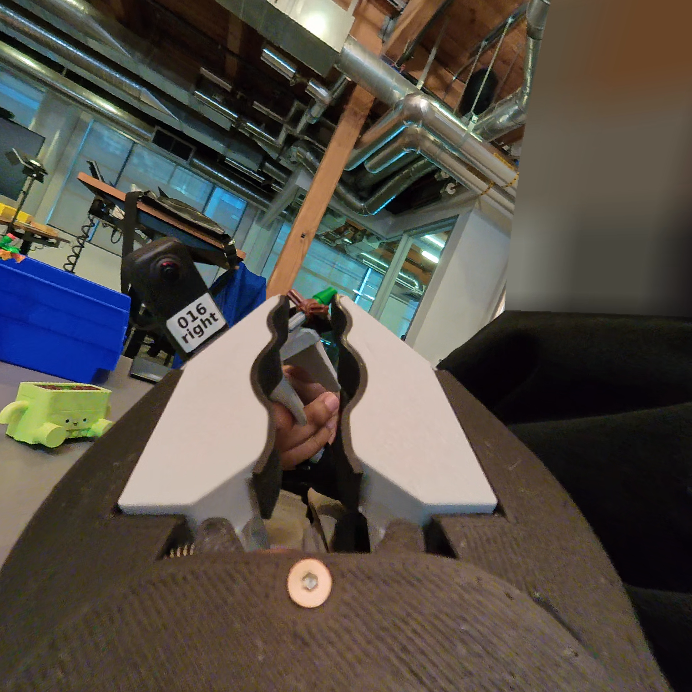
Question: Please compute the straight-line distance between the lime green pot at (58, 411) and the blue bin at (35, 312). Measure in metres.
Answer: 0.18 m

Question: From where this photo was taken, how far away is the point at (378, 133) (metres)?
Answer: 2.77 m

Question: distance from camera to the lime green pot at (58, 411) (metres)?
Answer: 0.27 m

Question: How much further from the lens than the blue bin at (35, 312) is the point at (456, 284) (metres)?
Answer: 2.97 m

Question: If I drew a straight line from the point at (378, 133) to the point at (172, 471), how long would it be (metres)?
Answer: 3.18 m

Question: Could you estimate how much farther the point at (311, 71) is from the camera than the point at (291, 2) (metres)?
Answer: 0.76 m

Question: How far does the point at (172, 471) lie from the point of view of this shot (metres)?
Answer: 0.07 m

